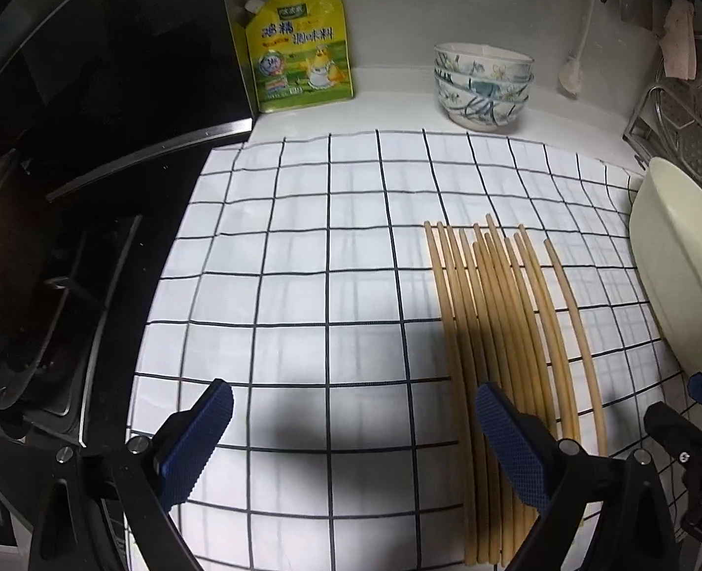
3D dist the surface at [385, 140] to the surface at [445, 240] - 0.125 m
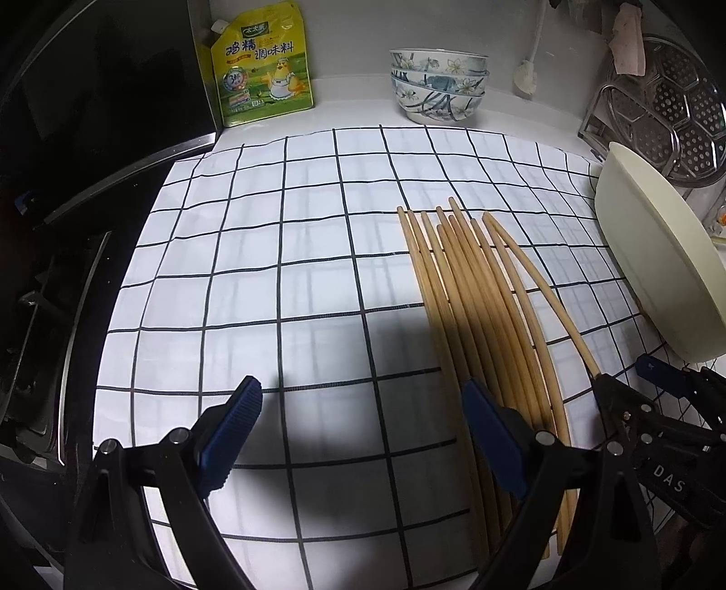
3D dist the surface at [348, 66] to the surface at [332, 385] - 0.409 m
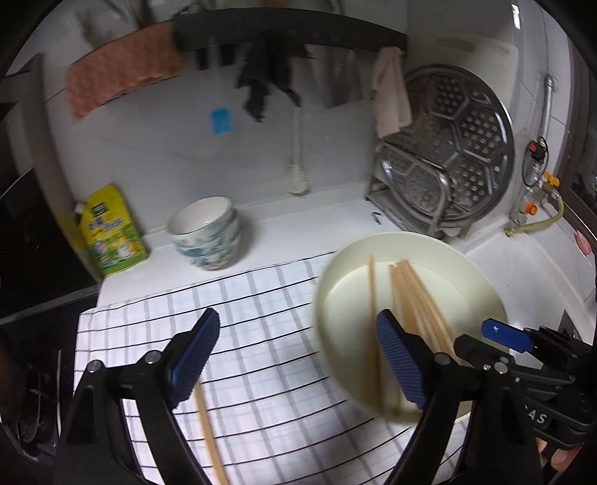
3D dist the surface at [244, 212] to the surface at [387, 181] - 0.326 m
